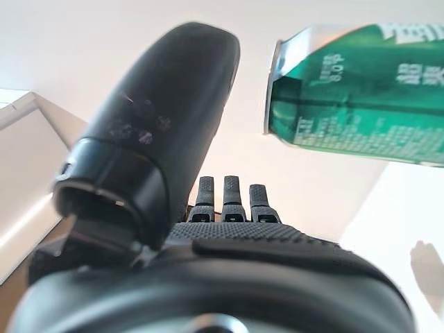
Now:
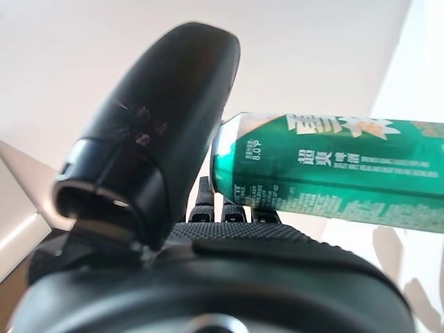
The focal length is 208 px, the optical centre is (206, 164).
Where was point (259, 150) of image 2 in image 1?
[340, 68]
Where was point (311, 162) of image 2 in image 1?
[416, 81]
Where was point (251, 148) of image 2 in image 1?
[329, 65]
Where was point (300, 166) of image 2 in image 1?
[399, 87]
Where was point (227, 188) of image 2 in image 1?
[288, 123]
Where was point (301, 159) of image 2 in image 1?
[401, 77]
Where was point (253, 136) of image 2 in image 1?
[332, 49]
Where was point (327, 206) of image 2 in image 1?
[424, 143]
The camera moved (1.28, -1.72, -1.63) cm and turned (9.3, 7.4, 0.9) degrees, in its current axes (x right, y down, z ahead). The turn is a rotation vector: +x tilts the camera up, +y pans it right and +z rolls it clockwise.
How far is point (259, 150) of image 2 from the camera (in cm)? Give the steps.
Match in image 1: (340, 68)
Lens distortion: small
With the camera's turn undone = (340, 68) rotated by (-9.3, -7.4, -0.9) degrees = (298, 110)
Disparity in y = 110 − 150 = -40 px
Pixels from centre = 110 − 164 = -54 px
Depth = (focal length × move down − pixels from centre × move ahead) ÷ disparity = (208 × (-1.72) − (-54) × (-1.63)) ÷ (-40) = (-357.76 − 88.02) ÷ (-40) = -445.78 ÷ (-40) = 11.1 cm
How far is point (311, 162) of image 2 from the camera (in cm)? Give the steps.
Match in image 1: (416, 81)
Lens distortion: small
With the camera's turn undone = (416, 81) rotated by (-9.3, -7.4, -0.9) degrees = (359, 122)
Disparity in x = 359 − 311 = 48 px
Pixels from centre = 359 − 206 = 153 px
Depth = (focal length × move right − pixels from centre × move ahead) ÷ disparity = (208 × 1.28 − 153 × (-1.63)) ÷ 48 = (266.24 − (-249.39)) ÷ 48 = 515.63 ÷ 48 = 10.7 cm
